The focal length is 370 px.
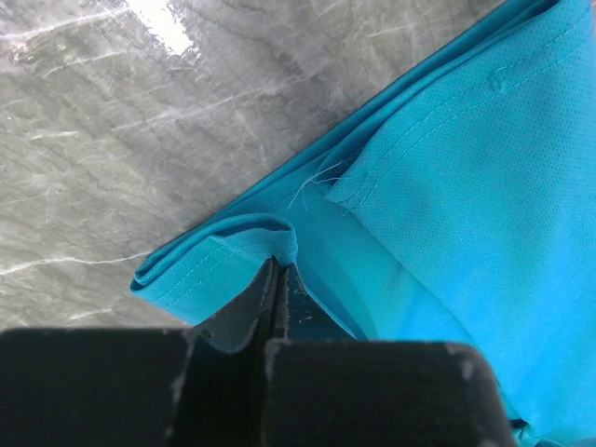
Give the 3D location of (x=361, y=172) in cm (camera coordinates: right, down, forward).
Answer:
(2.9, -2.3, 16.0)

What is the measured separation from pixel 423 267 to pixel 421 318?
0.052 m

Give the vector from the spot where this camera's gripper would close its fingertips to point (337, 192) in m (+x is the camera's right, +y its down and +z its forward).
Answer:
(0.025, -0.033, 0.017)

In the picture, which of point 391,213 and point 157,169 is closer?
point 157,169

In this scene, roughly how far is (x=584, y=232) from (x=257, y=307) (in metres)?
0.201

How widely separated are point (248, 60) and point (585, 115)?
0.459 ft

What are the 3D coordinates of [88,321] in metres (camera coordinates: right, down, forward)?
(-0.126, 0.058, 0.219)

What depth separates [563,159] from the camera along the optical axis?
16.5 centimetres

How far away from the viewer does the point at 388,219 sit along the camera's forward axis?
0.180 meters

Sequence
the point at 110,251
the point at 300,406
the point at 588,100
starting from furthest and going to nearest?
the point at 110,251 > the point at 588,100 > the point at 300,406

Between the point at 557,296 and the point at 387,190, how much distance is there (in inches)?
5.96

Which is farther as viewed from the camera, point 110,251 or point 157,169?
point 110,251

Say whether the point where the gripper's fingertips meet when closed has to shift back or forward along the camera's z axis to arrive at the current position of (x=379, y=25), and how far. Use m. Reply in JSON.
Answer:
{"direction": "back", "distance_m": 0.021}

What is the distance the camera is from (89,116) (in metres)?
0.141

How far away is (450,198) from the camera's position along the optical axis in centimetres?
17.6

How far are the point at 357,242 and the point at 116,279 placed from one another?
5.19 inches

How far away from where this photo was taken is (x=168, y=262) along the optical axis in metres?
0.184

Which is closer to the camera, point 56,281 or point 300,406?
point 300,406

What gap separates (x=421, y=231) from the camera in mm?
186

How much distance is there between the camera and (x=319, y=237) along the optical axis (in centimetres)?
18.7

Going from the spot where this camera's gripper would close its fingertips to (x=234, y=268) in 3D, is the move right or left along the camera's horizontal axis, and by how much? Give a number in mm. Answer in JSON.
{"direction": "left", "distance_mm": 26}

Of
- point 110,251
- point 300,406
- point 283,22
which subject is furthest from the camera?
point 110,251

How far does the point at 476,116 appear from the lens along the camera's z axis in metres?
0.149

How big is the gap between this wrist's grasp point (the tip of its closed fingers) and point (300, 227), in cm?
3.7

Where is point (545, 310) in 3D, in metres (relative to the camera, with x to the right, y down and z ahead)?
(0.162, 0.055, 0.234)

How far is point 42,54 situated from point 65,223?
0.077 metres

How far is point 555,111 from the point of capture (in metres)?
0.148
